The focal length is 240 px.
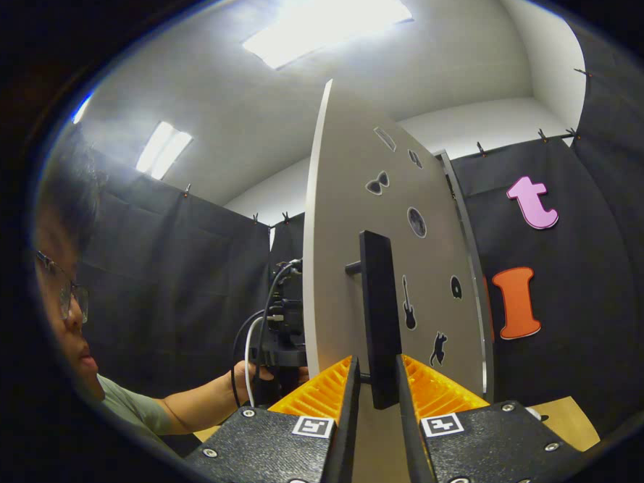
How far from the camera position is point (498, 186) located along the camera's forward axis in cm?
70.8

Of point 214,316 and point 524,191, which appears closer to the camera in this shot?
point 524,191

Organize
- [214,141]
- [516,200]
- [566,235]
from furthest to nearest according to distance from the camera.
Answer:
[214,141] → [516,200] → [566,235]

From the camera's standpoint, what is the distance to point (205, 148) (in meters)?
1.974

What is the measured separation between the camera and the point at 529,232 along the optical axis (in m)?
0.580

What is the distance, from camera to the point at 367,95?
1.732 m

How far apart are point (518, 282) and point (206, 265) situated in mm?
1443

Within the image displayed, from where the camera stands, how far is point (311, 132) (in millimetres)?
2048

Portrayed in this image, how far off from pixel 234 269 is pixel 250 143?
1.586m

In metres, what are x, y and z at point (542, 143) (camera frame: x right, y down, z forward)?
(0.909, -0.523, 0.577)

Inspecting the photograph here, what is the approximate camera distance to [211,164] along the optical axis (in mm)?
2199

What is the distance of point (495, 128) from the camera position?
4.191ft

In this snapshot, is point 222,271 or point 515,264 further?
point 222,271

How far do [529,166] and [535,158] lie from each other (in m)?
0.068

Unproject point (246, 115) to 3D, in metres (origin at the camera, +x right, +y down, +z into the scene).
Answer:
(-0.750, -1.266, 1.744)

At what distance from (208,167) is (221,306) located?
1.862m

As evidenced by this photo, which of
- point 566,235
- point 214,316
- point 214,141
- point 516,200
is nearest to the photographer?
point 566,235

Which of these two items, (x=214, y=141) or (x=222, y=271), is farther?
(x=214, y=141)

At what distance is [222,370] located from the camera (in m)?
0.877

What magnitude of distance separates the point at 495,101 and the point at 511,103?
0.505 feet

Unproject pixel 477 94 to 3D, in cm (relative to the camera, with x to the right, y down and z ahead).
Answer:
(131.8, -162.7, 139.8)

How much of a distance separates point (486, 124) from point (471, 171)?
116.3cm

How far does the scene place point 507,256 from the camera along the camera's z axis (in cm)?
62.4
